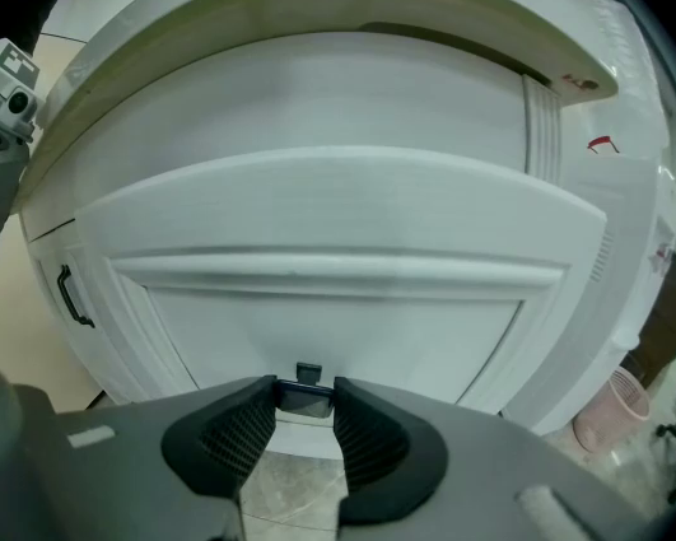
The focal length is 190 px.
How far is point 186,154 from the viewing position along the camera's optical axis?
46.0 centimetres

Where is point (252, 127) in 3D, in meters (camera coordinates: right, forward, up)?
(-0.226, 0.448, 0.412)

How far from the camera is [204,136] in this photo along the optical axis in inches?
17.51

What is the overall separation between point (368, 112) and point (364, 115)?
13mm

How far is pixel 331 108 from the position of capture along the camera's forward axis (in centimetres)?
44.9

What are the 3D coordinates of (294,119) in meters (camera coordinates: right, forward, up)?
(-0.106, 0.457, 0.426)

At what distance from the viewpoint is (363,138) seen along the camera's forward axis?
478mm

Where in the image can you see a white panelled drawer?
(326, 255)

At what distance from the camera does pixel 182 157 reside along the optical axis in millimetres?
462

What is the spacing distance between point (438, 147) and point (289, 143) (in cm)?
41.5

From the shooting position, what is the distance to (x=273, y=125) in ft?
1.50

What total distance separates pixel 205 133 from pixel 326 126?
1.214ft

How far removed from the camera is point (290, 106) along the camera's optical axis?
1.452ft

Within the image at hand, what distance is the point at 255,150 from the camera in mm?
479
